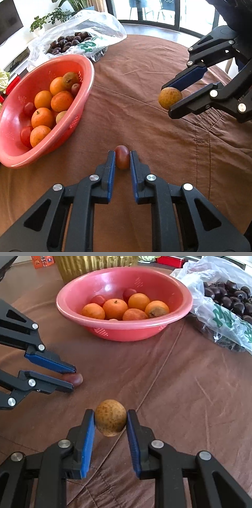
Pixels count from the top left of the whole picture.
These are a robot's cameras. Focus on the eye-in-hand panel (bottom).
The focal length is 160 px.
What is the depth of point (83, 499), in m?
0.110
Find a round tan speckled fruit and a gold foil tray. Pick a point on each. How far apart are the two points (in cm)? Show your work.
Round tan speckled fruit: pixel (110, 421), depth ≈ 10.6 cm
Gold foil tray: pixel (94, 260), depth ≈ 26.3 cm
Offset in the image plane ≈ 26.3 cm
Depth offset = 26.3 - 10.6 = 15.7 cm
Total distance = √(offset in the image plane² + depth offset²) = √(26.3² + 15.7²) = 30.6 cm
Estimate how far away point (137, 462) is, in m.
0.072
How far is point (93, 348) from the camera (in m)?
0.215
